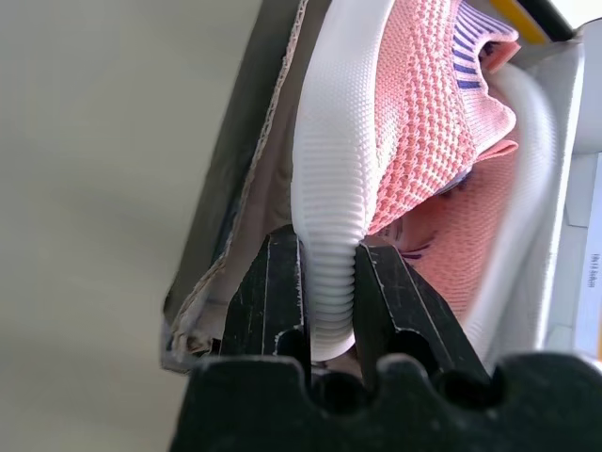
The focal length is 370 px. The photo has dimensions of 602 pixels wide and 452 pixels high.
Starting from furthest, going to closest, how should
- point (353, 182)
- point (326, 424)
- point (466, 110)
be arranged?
point (466, 110) > point (353, 182) > point (326, 424)

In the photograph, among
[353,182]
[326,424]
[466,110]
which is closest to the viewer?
[326,424]

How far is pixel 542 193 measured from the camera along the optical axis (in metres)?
0.131

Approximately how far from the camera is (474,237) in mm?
125

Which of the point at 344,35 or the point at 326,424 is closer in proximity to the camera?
the point at 326,424

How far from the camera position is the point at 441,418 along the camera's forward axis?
2.00 inches

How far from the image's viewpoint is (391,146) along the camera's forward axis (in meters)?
0.102

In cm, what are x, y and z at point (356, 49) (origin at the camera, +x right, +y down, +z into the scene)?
(1.6, -4.6, 9.6)

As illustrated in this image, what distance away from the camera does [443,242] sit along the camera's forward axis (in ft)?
0.418

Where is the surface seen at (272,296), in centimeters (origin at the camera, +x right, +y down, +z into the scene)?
(-0.4, 1.3, 6.8)

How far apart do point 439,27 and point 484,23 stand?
0.037 meters

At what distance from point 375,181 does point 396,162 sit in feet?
0.064

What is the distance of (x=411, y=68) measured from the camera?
10.7 centimetres

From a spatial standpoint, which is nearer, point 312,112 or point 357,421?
point 357,421

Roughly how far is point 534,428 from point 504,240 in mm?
89

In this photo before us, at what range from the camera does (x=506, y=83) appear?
14.8 cm

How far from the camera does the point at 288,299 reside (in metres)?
0.067

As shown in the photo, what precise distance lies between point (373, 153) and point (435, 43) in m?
0.051

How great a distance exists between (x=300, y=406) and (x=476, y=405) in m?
0.027

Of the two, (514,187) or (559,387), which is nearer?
(559,387)

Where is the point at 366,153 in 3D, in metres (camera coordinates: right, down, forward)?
(0.016, -0.017, 0.087)

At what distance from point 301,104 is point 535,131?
0.326ft

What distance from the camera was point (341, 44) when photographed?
97 mm
